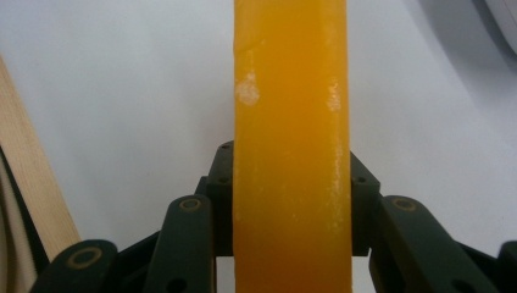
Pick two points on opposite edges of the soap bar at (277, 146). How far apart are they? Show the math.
Actual size ≈ 3.0 cm
Edge pixels: (234, 146), (348, 146)
Apparent size = 348 − 234 = 114 px
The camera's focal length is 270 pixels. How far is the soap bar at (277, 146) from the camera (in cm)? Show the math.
Depth = focal length × actual size / apparent size = 270 × 3.0 / 114 = 7.1 cm
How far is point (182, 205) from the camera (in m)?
0.073
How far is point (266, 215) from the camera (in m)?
0.069
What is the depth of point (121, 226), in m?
0.150
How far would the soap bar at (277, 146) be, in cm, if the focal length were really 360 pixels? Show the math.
Depth = focal length × actual size / apparent size = 360 × 3.0 / 114 = 9.5 cm
